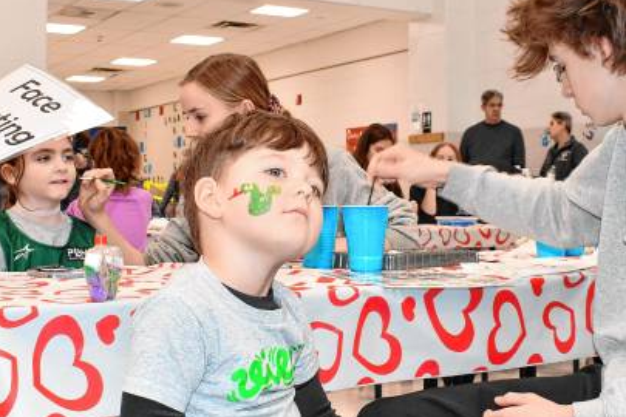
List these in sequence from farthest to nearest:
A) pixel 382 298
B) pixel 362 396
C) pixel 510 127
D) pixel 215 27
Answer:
pixel 215 27
pixel 510 127
pixel 362 396
pixel 382 298

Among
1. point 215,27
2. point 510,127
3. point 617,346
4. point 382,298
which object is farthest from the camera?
point 215,27

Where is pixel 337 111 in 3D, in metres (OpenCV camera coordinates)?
(0.32, -1.23, 11.78)

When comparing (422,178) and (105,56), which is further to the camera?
(105,56)

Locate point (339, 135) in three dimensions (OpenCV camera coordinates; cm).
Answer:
(34, -94, 1184)

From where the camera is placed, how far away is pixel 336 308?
1572 millimetres

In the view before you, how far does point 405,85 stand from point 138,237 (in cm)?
722

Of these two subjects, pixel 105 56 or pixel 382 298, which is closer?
pixel 382 298

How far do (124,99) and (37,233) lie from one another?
16.3 meters

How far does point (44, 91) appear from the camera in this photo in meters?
1.66

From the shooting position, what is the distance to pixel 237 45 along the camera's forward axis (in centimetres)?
1254

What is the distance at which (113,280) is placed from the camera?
147 centimetres

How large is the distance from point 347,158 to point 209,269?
3.83 feet

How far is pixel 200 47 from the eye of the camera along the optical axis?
41.5 feet

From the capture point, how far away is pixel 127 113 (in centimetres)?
1816

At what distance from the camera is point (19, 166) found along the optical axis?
7.40ft

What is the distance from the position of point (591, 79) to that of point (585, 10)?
0.35 ft

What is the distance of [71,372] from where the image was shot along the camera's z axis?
1.39m

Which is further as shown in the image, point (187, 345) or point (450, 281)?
point (450, 281)

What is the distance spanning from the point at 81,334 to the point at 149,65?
13.5 meters

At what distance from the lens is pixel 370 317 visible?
5.27ft

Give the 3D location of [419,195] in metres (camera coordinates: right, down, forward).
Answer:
(0.79, -0.10, 6.83)

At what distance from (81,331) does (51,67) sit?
13896 millimetres
